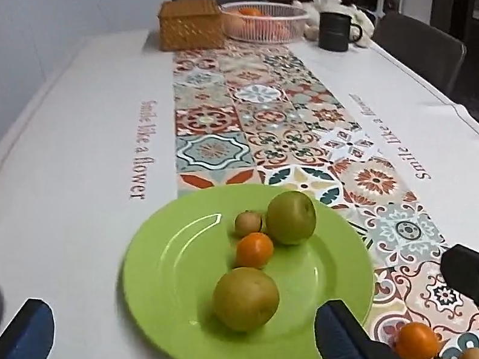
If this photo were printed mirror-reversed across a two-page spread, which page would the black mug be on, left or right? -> left
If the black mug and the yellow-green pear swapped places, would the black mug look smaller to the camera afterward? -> no
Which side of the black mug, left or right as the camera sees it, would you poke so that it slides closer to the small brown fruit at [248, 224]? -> right
